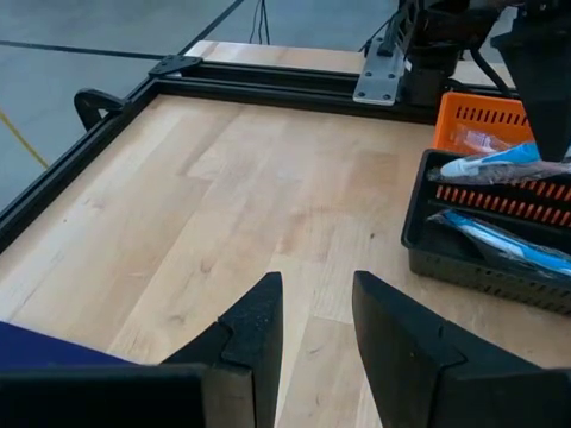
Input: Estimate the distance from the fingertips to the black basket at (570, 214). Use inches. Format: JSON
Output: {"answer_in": 12.3}
